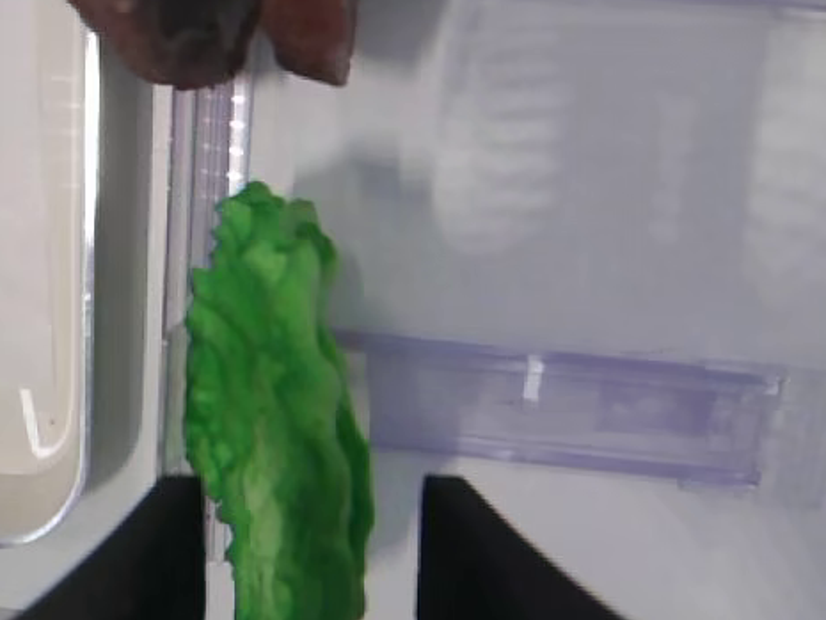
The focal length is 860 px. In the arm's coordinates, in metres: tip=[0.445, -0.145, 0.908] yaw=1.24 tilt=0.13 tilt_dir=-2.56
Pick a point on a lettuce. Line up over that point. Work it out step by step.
Lettuce: pixel (281, 544)
Spot straight below the gripper: (335, 405)
Offset right in the image ~ -0.009 m
Offset up in the image ~ -0.024 m
Image right, in the arm's axes = (cos(yaw), sin(yaw)) = (cos(1.24), sin(1.24)) = (0.325, 0.946)
Image up, in the arm's axes = (-sin(yaw), cos(yaw)) = (-0.946, 0.325)
Move = offset right * image right + offset up * image up = -0.009 * (0.325, 0.946) + (-0.024) * (-0.946, 0.325) = (0.020, -0.016) m
New position = tip + move = (0.445, -0.145) + (0.020, -0.016) = (0.465, -0.161) m
Distance to move = sqrt(0.020**2 + (-0.016)**2) = 0.026 m
Lined up before the move (within 0.02 m)? 0.026 >= 0.02, so no
